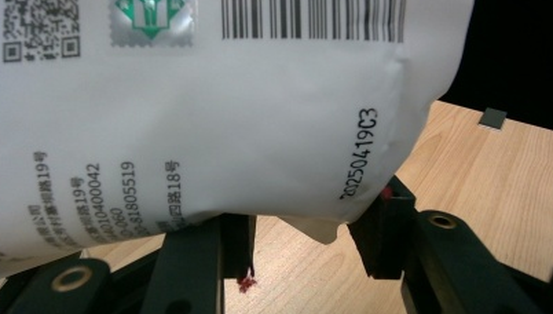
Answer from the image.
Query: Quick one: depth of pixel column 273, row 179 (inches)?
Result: roughly 2.4 in
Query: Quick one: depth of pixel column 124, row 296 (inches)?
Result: roughly 2.4 in
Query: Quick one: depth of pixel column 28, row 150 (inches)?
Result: roughly 2.1 in
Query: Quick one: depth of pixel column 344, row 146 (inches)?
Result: roughly 2.4 in
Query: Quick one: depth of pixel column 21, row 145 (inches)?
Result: roughly 2.1 in
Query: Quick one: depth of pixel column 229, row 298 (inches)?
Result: roughly 6.5 in
